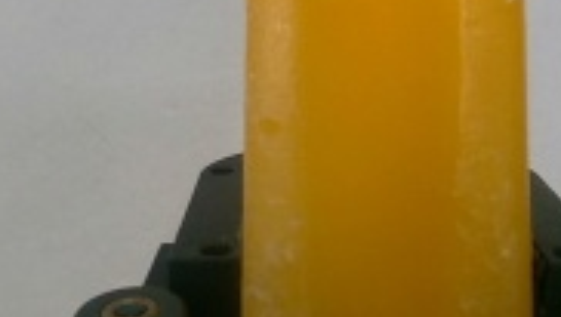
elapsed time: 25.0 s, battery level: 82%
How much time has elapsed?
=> 25.0 s
distance from the point at 537,192 to the spot seen at 386,238, in mm? Digits only.
=> 36
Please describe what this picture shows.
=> A yellow-orange upright piece with paler, scuffed edges stands in front of a dark mechanical part with round holes, against a plain light grey background.
Is the point at 359,220 or the point at 66,66 the nearer one?
=> point at 359,220
How far back from the lens is the spot seen at 386,238, in mm? Digits only.
=> 74
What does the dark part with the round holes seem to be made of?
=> Dark plastic or metal
distance camera the point at 537,192
[mm] Digits only.
=> 98
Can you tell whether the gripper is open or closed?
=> No, its jaws can't be made out
